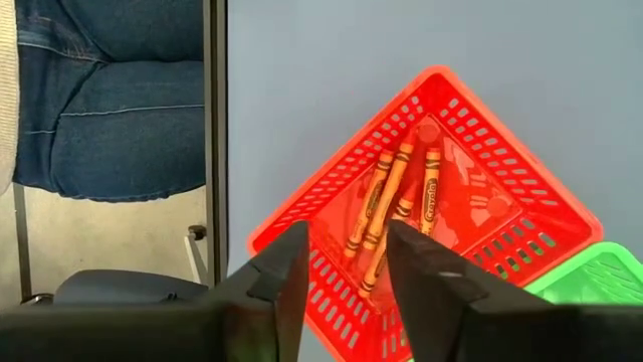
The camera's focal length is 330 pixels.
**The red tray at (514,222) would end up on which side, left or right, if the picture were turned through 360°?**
right

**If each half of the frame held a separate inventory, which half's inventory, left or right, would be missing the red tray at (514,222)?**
left

